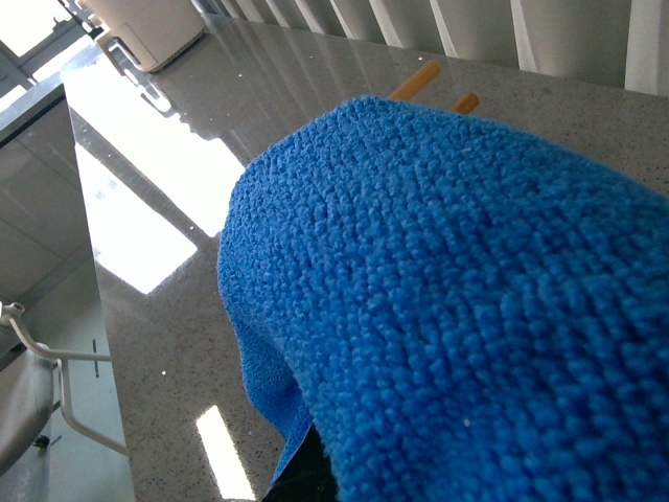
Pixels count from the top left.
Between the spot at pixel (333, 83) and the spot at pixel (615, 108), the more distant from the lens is the spot at pixel (333, 83).
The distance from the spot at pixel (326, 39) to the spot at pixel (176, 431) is 33.1 inches.
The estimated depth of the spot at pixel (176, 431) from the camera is 17.2 inches.
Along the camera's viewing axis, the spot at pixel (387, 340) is 2.4 inches out.
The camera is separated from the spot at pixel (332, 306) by 2.5 inches.
